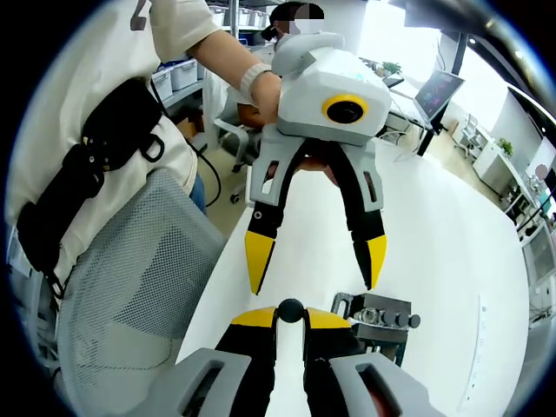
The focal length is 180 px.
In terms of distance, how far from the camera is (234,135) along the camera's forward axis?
3.154 feet

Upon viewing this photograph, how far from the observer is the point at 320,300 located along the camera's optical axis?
24.2 centimetres

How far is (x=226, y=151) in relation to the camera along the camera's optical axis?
3.417ft

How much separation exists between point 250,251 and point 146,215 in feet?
0.517

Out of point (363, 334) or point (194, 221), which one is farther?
point (194, 221)

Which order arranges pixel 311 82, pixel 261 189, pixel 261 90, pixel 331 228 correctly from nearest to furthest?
1. pixel 311 82
2. pixel 261 189
3. pixel 261 90
4. pixel 331 228

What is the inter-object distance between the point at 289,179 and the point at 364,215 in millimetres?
67

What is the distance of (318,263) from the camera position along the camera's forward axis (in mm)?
274

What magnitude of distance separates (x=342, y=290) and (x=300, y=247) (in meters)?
0.095

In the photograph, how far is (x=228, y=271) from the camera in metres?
0.260

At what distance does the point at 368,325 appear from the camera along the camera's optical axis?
0.182 meters

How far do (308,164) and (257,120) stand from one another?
72.2cm

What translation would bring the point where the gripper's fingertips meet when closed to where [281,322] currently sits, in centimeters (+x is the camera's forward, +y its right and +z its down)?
(9.7, -1.1, 7.8)

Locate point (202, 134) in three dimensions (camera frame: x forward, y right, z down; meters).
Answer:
(1.511, -0.804, -0.829)

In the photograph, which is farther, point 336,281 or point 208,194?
point 208,194

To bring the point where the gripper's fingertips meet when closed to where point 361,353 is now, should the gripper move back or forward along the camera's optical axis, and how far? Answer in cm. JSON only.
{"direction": "back", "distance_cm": 6.8}

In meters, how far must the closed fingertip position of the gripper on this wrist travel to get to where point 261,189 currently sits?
0.086

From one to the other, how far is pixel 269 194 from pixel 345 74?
95 millimetres

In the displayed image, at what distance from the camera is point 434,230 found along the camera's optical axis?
0.318 metres

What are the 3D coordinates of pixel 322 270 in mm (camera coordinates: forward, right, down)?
(268, 56, 77)

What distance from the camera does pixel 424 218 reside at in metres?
0.336

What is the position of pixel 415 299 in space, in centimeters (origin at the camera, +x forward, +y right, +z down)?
(23.7, 22.4, 13.7)

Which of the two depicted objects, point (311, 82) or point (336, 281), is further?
point (336, 281)

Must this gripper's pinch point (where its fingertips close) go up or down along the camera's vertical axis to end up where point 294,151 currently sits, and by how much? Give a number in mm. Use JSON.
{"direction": "up", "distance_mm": 113}

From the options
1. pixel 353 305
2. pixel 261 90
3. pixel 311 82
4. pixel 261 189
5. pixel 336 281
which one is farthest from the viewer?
pixel 336 281

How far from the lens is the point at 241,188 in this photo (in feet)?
4.001

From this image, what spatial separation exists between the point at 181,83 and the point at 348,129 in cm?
156.2
